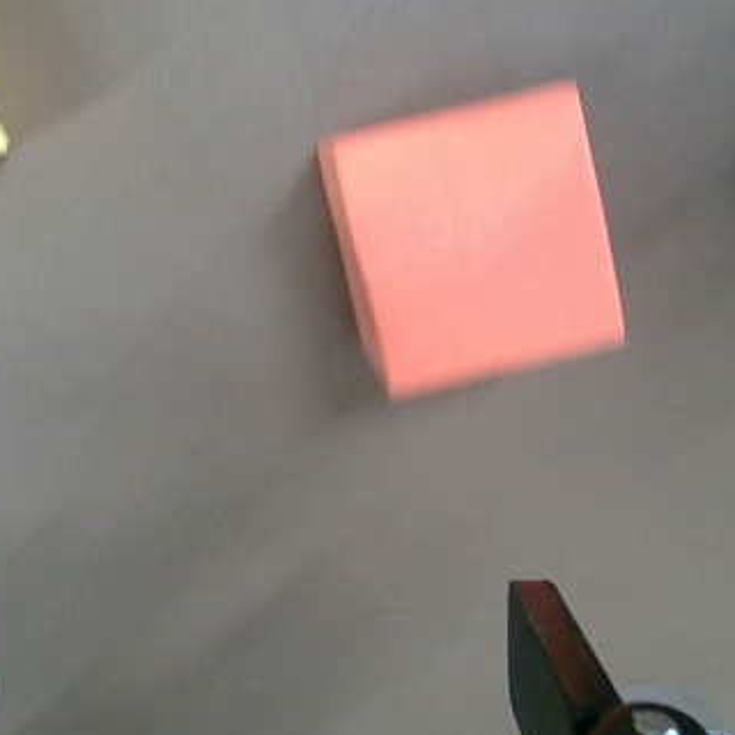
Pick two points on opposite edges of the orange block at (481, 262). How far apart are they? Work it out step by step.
True size ≈ 6.3 cm
Edges: (445, 111), (507, 370)
Size in pixels = √((507 − 445)² + (370 − 111)²) = 266 px
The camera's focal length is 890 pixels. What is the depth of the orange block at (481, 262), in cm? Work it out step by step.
Distance = focal length × true size ÷ size in pixels = 890 × 6.3 ÷ 266 = 21.1 cm
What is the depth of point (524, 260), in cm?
20.7
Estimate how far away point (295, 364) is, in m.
0.270
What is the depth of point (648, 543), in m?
0.285
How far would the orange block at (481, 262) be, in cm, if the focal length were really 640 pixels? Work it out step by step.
Distance = focal length × true size ÷ size in pixels = 640 × 6.3 ÷ 266 = 15.2 cm
